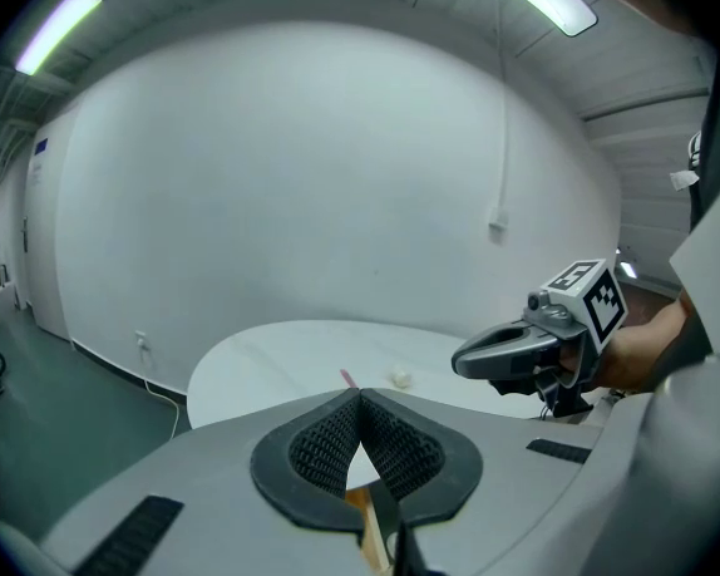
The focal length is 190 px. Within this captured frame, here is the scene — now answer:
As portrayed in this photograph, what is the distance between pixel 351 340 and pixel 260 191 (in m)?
0.669

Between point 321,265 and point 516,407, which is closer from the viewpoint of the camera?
point 516,407

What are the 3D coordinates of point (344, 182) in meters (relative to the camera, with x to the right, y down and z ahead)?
(-0.059, -0.409, 0.683)

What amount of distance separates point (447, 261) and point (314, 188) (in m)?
0.635

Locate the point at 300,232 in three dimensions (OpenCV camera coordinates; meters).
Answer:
(-0.231, -0.217, 0.706)

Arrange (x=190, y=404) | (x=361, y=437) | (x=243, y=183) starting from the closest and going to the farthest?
(x=361, y=437)
(x=190, y=404)
(x=243, y=183)

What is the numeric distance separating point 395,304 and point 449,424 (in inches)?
30.57

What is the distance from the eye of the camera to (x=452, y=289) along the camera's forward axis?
0.839 metres

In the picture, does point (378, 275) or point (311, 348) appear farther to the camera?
point (378, 275)

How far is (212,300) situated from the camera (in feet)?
2.346

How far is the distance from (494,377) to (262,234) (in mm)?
802

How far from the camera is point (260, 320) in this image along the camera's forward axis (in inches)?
29.97

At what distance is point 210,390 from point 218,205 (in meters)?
0.710

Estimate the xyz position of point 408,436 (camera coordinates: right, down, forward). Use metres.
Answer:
(0.019, 0.056, 0.060)

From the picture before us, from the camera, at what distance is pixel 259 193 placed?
0.651 m

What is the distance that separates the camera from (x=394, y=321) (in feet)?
2.758

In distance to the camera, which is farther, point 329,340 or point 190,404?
point 329,340

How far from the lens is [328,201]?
69.3 centimetres

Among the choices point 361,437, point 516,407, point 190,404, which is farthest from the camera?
point 516,407

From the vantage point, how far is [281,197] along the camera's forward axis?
667mm

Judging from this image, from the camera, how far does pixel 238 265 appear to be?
701 millimetres

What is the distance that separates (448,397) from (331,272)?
58.9cm

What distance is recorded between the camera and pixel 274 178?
64.6 centimetres
